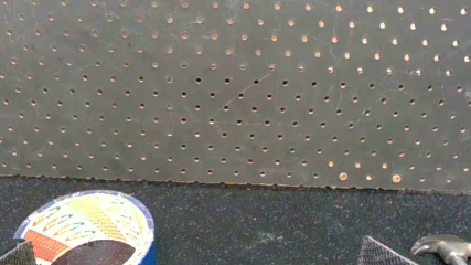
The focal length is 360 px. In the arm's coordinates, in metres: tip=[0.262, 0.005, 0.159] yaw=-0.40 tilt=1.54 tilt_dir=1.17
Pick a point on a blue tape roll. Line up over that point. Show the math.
Blue tape roll: at (92, 255)
Where the gripper would land: below the image
Error right in the image ~ -0.083 m
Error up in the image ~ 0.124 m
Image right, in the arm's axes = (cos(yaw), sin(yaw)) = (cos(-0.40), sin(-0.40)) = (0.921, -0.389)
Image up, in the arm's axes = (-sin(yaw), cos(yaw)) = (0.389, 0.921)
Move = error right * image right + error up * image up = -0.083 * (0.921, -0.389) + 0.124 * (0.389, 0.921) = (-0.028, 0.146) m
New position = tip + move = (0.262, 0.005) + (-0.028, 0.146) = (0.234, 0.151) m
Distance to move = sqrt((-0.028)**2 + 0.146**2) = 0.149 m
Lined up already (within 0.02 m)? 0.149 >= 0.02, so no
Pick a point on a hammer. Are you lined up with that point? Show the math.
Hammer: at (452, 254)
Where the gripper would land: below the image
Error right in the image ~ 0.186 m
Error up in the image ~ 0.114 m
Image right, in the arm's axes = (cos(yaw), sin(yaw)) = (cos(-0.40), sin(-0.40)) = (0.921, -0.389)
Image up, in the arm's axes = (-sin(yaw), cos(yaw)) = (0.389, 0.921)
Move = error right * image right + error up * image up = 0.186 * (0.921, -0.389) + 0.114 * (0.389, 0.921) = (0.216, 0.033) m
New position = tip + move = (0.262, 0.005) + (0.216, 0.033) = (0.478, 0.038) m
Distance to move = sqrt(0.216**2 + 0.033**2) = 0.219 m
Lined up (within 0.02 m)? 0.219 >= 0.02, so no
